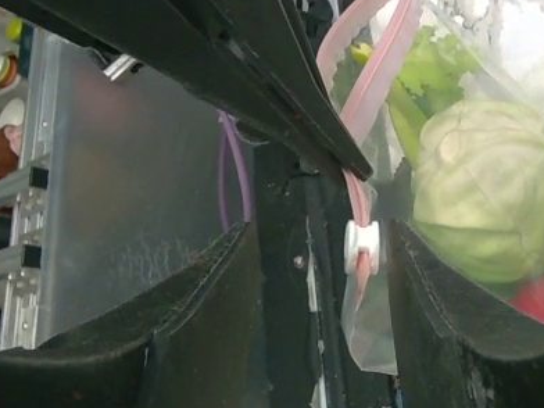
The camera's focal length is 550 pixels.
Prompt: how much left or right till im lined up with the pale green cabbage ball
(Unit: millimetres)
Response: 80 millimetres to the right

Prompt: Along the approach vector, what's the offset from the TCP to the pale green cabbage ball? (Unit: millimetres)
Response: 64 millimetres

